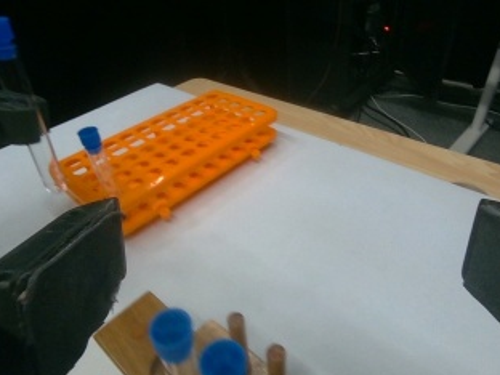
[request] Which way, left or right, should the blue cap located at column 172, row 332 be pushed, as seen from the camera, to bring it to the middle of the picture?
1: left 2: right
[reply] 2
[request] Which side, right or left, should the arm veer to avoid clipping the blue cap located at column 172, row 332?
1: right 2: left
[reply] 1
